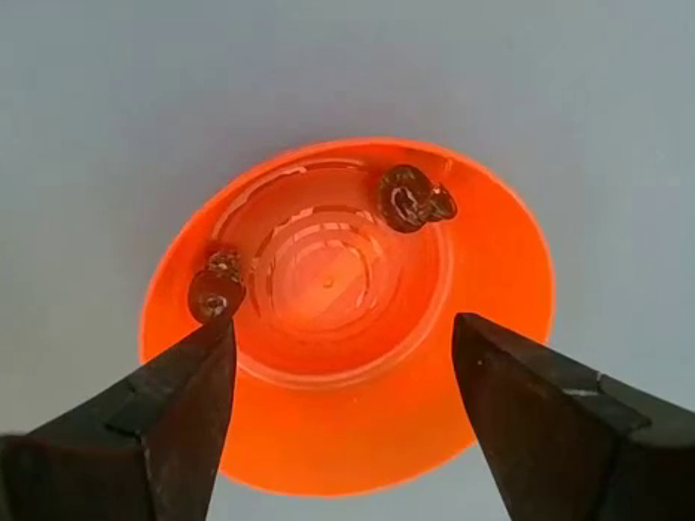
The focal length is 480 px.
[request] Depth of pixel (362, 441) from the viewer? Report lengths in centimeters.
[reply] 17
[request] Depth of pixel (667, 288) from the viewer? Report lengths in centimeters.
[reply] 21
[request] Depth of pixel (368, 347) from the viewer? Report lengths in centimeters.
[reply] 19
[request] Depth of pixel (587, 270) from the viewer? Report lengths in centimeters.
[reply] 20
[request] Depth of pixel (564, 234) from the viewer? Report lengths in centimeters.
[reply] 19
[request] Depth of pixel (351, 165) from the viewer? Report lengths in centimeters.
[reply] 16
